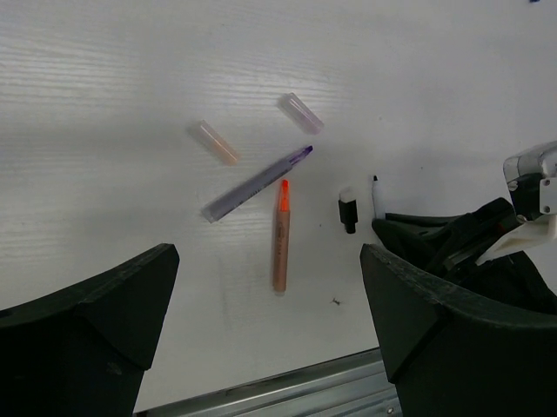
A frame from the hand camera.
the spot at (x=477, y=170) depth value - 15.2 inches
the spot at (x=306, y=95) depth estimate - 10.9 inches
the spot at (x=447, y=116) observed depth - 13.6 inches
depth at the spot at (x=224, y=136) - 10.2 inches
